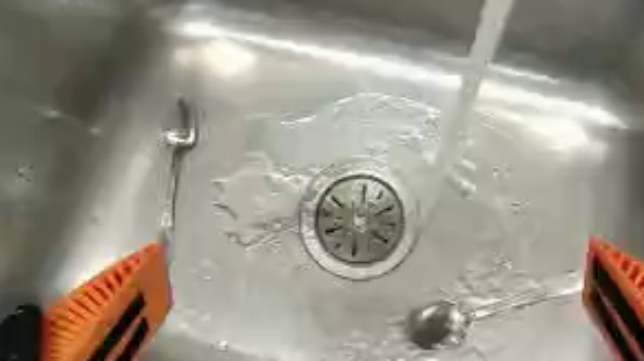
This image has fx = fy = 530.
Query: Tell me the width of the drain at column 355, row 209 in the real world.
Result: 10.1 cm
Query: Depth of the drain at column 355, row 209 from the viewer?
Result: 50.7 cm
